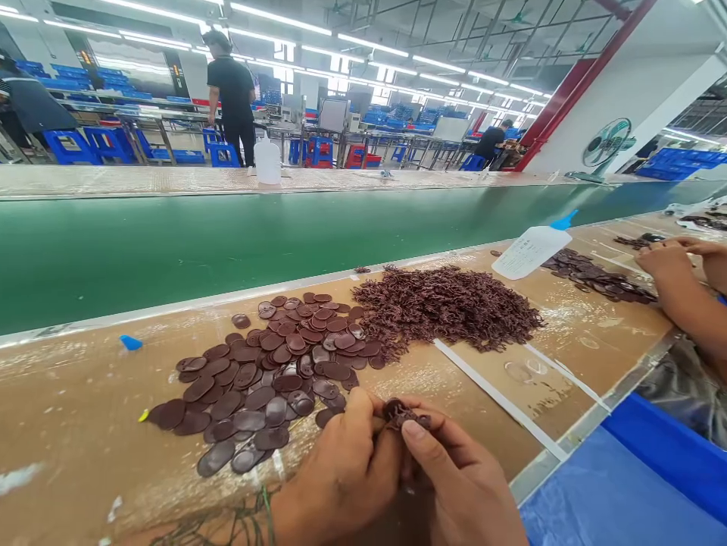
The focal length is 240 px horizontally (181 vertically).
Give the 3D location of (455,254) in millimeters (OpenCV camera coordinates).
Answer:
(243, -67, 667)

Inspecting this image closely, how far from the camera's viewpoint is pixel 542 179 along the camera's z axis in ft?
6.70

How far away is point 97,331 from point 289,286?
279 millimetres

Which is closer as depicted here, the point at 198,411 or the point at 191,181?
the point at 198,411

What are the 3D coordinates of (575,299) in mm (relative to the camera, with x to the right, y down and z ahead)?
(463, 79, 580)

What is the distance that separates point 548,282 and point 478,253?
7.05 inches

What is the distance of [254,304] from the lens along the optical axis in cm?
37.1

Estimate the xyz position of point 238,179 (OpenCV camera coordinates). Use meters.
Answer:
(-0.494, -0.483, 0.871)

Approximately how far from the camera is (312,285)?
0.44m

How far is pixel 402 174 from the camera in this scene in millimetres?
1402

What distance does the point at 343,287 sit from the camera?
17.65 inches

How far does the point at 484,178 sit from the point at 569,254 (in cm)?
131.8

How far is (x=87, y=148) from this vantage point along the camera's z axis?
221.9 centimetres

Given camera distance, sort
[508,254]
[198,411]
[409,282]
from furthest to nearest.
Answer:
[508,254]
[409,282]
[198,411]

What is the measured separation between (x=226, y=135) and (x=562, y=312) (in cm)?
381.9

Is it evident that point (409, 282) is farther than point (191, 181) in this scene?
No

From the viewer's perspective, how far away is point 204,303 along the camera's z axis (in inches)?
14.22

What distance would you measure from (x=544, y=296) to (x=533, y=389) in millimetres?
307

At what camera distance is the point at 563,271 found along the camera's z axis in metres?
0.69

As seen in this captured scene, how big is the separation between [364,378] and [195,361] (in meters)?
0.22

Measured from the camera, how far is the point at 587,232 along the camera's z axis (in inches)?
39.66

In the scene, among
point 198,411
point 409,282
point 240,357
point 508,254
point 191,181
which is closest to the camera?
point 198,411

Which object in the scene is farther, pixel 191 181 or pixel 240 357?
pixel 191 181
